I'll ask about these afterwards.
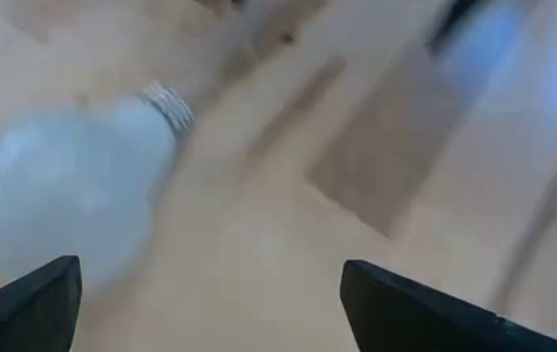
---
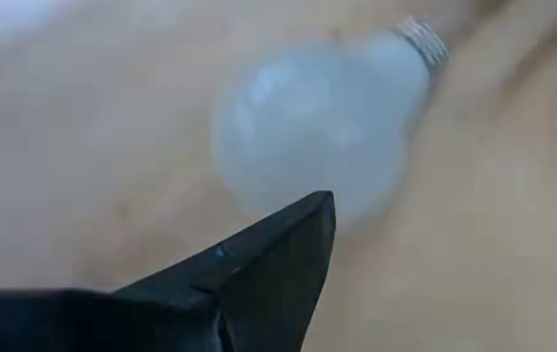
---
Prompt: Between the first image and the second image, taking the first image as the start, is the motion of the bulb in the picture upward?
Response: Yes.

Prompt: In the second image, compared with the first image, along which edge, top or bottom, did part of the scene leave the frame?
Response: Top.

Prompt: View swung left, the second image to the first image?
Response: No.

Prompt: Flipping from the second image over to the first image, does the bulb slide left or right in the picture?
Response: Left.

